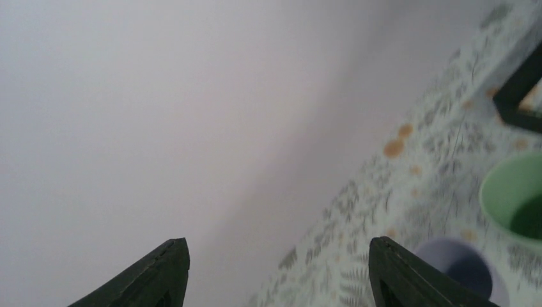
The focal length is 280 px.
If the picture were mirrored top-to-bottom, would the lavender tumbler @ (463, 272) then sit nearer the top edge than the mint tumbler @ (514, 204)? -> yes
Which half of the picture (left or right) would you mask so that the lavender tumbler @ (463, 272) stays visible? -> left
